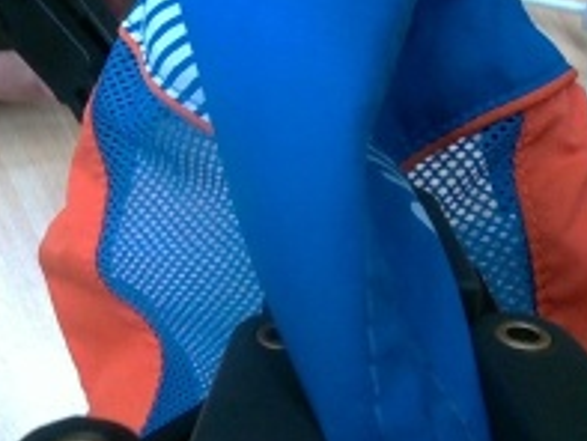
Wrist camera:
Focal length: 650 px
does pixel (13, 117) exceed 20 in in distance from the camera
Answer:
No.
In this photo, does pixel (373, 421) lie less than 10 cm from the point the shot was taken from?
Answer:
Yes.
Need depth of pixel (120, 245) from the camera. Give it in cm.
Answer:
It's about 12.2 cm away.
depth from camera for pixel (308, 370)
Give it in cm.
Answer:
The camera is 6.8 cm from pixel (308, 370).
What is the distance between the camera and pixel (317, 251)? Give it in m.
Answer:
The camera is 0.071 m from pixel (317, 251).
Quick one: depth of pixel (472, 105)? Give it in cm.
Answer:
11.9 cm or so.
